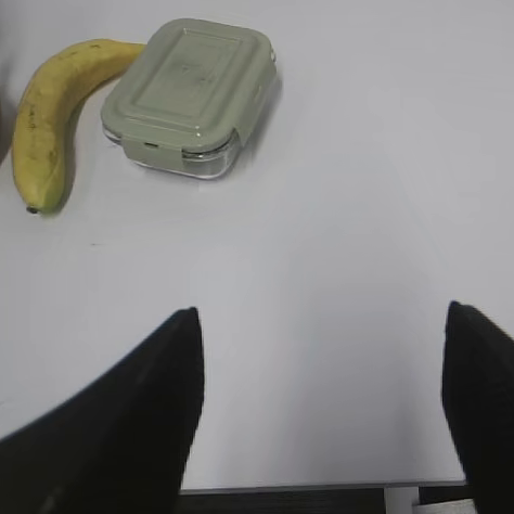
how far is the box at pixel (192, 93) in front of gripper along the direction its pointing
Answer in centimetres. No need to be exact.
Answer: around 32 cm
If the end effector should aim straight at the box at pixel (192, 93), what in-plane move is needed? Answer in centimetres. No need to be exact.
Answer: left: 9 cm, up: 0 cm
